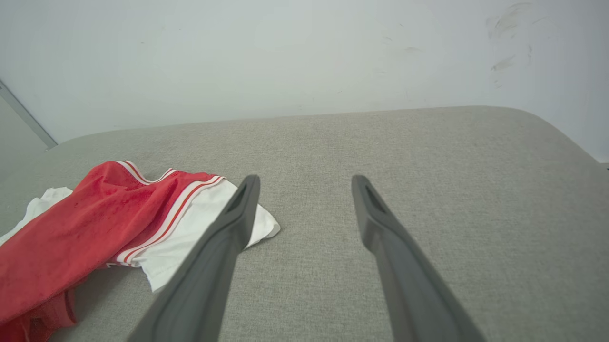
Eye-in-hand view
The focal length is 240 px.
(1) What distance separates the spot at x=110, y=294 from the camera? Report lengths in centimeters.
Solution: 22.7 centimeters
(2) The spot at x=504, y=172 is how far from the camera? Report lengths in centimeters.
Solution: 27.8 centimeters
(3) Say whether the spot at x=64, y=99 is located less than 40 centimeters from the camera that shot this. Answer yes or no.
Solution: no
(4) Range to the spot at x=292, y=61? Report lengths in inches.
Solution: 21.9 inches
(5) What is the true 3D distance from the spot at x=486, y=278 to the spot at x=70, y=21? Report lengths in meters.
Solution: 0.957 meters
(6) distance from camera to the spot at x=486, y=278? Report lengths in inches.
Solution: 7.6 inches
